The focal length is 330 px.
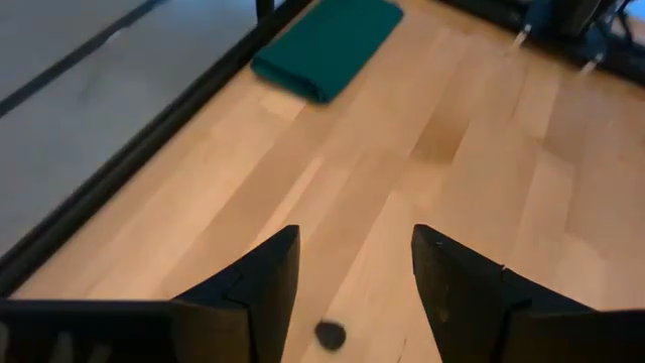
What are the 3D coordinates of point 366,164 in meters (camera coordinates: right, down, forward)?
(0.047, -0.023, 0.372)

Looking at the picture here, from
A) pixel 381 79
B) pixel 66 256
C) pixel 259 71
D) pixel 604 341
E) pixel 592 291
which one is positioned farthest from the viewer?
pixel 381 79

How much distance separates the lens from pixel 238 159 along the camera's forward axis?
0.357 meters

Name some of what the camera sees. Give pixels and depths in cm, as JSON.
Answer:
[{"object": "tiny dark berry", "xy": [330, 334], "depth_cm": 28.5}]

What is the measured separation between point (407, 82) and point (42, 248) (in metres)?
0.437

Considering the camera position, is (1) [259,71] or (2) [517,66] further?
(2) [517,66]

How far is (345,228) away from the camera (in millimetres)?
333

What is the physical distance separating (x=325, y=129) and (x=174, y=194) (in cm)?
18.0

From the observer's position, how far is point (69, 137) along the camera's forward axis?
1.253m

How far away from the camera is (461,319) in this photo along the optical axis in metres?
0.073

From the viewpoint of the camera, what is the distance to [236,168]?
35.2 centimetres

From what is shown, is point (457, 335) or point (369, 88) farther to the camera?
point (369, 88)

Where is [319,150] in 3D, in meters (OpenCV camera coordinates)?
(-0.006, -0.039, 0.375)

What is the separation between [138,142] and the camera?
33.4cm

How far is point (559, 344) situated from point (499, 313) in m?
0.013

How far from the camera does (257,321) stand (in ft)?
0.215

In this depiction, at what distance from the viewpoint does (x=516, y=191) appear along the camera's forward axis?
1.232 feet

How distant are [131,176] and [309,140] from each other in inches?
7.56
